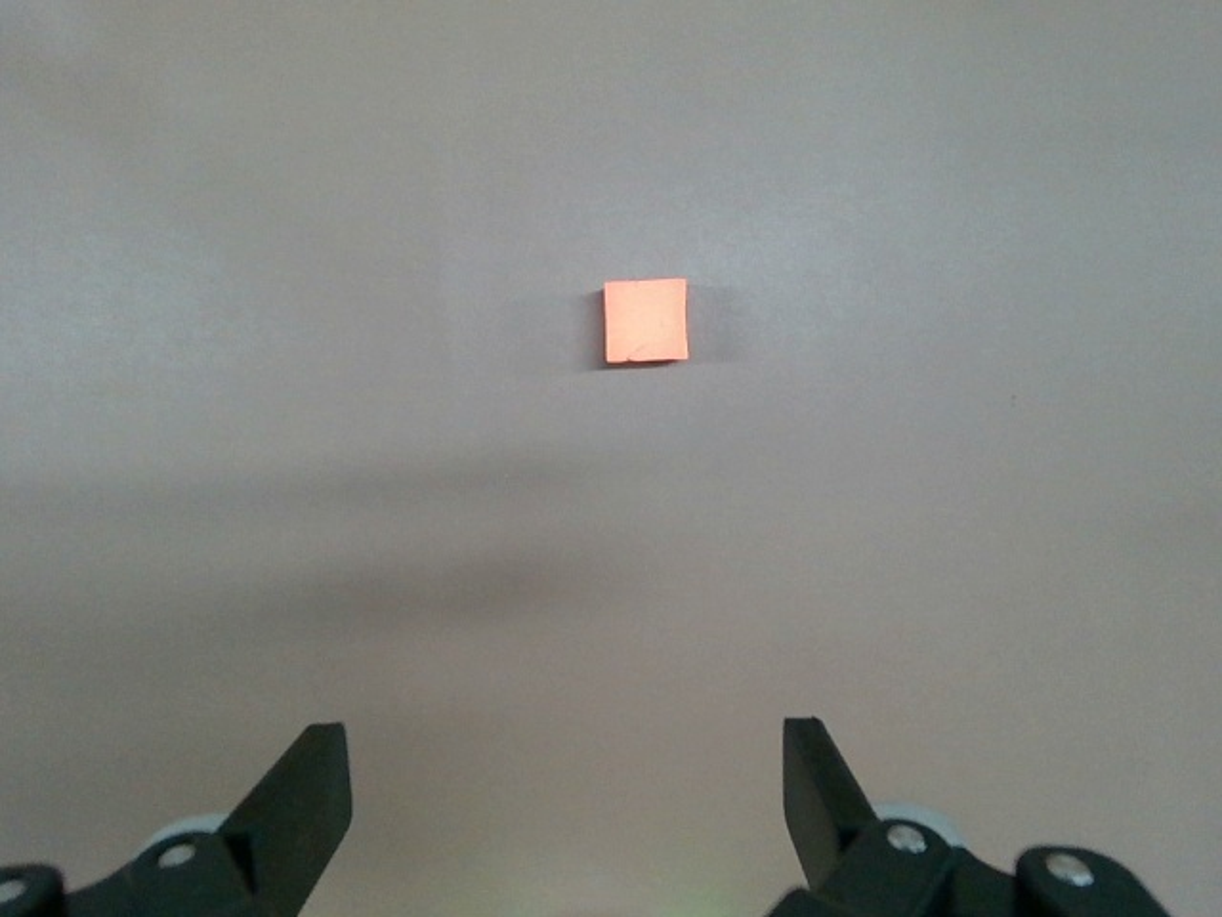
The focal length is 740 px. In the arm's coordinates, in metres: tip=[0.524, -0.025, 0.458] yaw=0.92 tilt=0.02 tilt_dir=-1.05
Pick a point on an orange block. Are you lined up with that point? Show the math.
Orange block: at (644, 323)
Spot straight below the gripper: (602, 458)
Offset right in the image ≈ 0.034 m
Offset up in the image ≈ 0.107 m
Image right, in the arm's axes = (cos(yaw), sin(yaw)) = (cos(0.92), sin(0.92)) = (0.606, 0.796)
Image up, in the arm's axes = (-sin(yaw), cos(yaw)) = (-0.796, 0.606)
Move = offset right × image right + offset up × image up = 0.034 × (0.606, 0.796) + 0.107 × (-0.796, 0.606) = (-0.065, 0.092) m
Target = tip + move = (0.524, -0.025) + (-0.065, 0.092) = (0.459, 0.067) m
Distance to move = √((-0.065)² + 0.092²) = 0.113 m
Lined up (within 0.02 m)? 0.113 ≥ 0.02, so no
